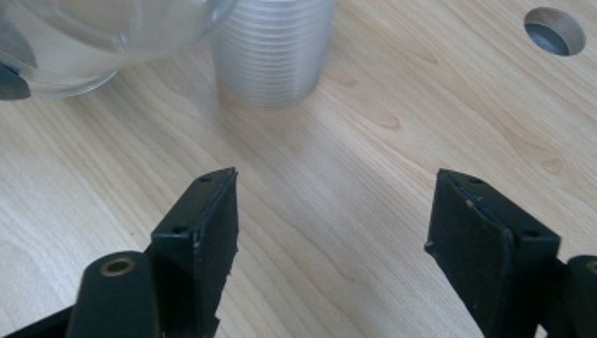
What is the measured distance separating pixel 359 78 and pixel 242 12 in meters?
0.11

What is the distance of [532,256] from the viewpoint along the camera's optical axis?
0.227ft

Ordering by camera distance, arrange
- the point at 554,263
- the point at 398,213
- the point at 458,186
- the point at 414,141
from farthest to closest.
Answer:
the point at 414,141 > the point at 398,213 > the point at 458,186 > the point at 554,263

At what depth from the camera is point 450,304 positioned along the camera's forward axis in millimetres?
201

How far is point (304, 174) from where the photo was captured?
0.740ft

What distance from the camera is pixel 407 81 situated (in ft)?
0.86

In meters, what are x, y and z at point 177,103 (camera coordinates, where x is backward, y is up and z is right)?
(-0.237, 0.041, -0.077)

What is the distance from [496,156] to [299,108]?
0.436 feet

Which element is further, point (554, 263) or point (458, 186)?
point (458, 186)

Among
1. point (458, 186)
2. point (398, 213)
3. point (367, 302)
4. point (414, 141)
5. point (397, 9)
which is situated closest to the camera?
point (458, 186)

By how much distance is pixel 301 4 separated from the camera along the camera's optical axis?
168 mm

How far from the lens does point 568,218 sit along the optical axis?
0.23 metres

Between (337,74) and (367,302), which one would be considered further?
(337,74)

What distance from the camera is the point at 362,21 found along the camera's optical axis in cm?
28.2

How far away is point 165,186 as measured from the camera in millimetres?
214

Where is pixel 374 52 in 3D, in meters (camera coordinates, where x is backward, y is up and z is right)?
(-0.270, 0.084, 0.055)

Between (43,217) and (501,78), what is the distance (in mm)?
309

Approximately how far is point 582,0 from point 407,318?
30.7 centimetres

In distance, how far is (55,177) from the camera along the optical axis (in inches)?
8.25

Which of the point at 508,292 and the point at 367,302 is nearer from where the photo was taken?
the point at 508,292

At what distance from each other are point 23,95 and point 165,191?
0.356ft

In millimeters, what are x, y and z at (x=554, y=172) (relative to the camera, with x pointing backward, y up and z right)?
(-242, -2, 168)

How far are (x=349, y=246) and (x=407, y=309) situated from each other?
1.80 inches
